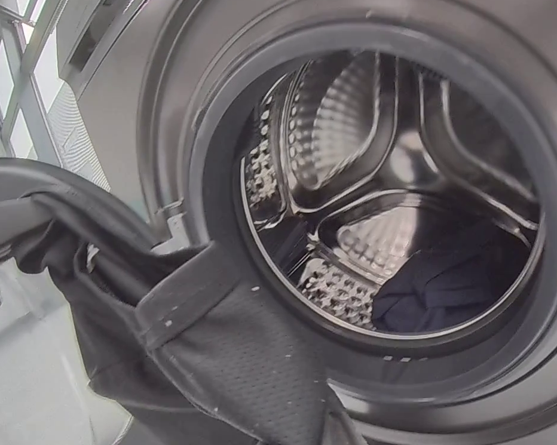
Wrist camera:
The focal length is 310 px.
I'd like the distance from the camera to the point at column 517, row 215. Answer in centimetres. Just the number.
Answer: 37.9
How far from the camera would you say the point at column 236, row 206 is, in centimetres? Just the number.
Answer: 35.1
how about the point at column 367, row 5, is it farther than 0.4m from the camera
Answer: no
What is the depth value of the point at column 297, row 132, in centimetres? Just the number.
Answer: 55.3
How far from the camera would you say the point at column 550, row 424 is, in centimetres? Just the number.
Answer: 16.4
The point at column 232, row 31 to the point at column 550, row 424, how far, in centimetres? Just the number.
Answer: 39.7
